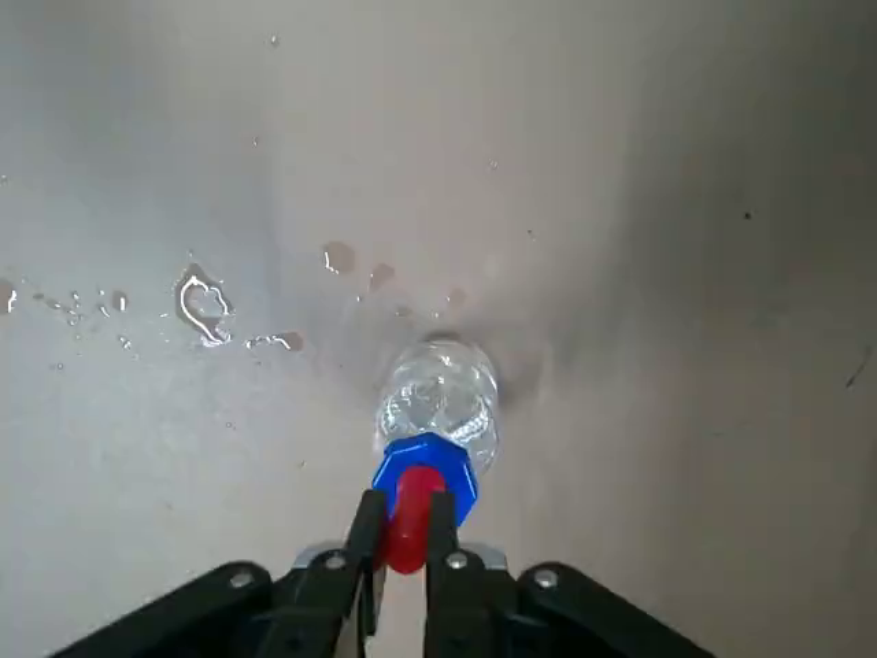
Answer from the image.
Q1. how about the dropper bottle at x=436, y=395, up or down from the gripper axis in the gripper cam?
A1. Up.

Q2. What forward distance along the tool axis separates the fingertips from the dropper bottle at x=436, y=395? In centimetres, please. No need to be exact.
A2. 7 cm.

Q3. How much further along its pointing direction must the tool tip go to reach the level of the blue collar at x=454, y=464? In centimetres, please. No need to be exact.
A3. 2 cm.

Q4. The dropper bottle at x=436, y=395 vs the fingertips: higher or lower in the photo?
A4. Higher.

